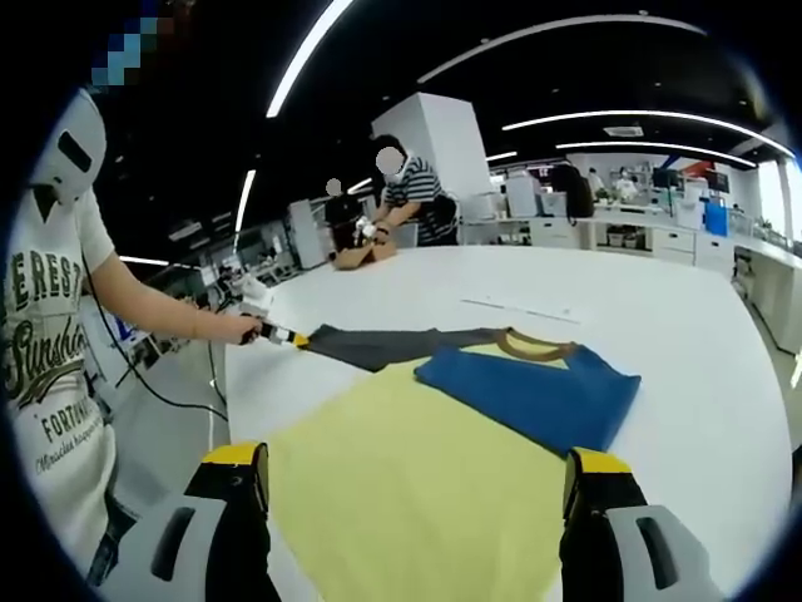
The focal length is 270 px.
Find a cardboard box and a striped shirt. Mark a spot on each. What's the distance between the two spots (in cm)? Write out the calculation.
Cardboard box: at (352, 257), depth ≈ 141.7 cm
Striped shirt: at (419, 187), depth ≈ 149.5 cm
Gap in the image plane ≈ 61.1 cm
Depth gap = 149.5 - 141.7 = 7.8 cm
Distance = √(gap in the image plane² + depth gap²) = √(61.1² + 7.8²) = 61.6 cm
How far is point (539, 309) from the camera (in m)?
0.500
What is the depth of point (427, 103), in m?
2.324
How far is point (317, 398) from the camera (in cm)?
39.0
